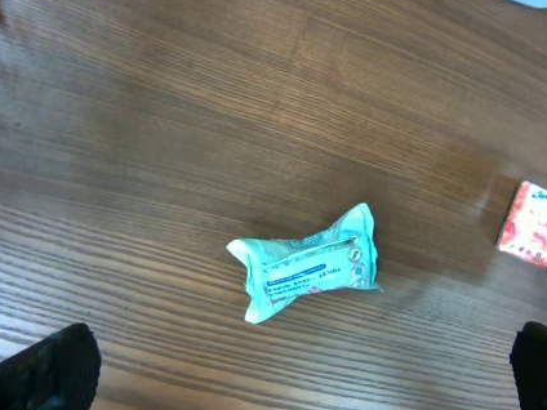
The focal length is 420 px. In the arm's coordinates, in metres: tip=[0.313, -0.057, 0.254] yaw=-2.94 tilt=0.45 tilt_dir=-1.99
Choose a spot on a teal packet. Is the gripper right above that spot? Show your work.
Teal packet: pixel (323, 262)
Going straight down, the gripper lands at: (221, 207)
Error right in the image ≈ 0.076 m
Error up in the image ≈ -0.041 m
Image right, in the arm's axes = (cos(yaw), sin(yaw)) = (cos(-2.94), sin(-2.94)) = (-0.980, -0.200)
Image up, in the arm's axes = (-sin(yaw), cos(yaw)) = (0.200, -0.980)
Move = error right · image right + error up · image up = 0.076 · (-0.980, -0.200) + (-0.041) · (0.200, -0.980) = (-0.083, 0.025) m
New position = tip + move = (0.313, -0.057) + (-0.083, 0.025) = (0.230, -0.032) m
Distance to move = √((-0.083)² + 0.025²) = 0.087 m
Lined up (within 0.02 m)? 0.087 ≥ 0.02, so no
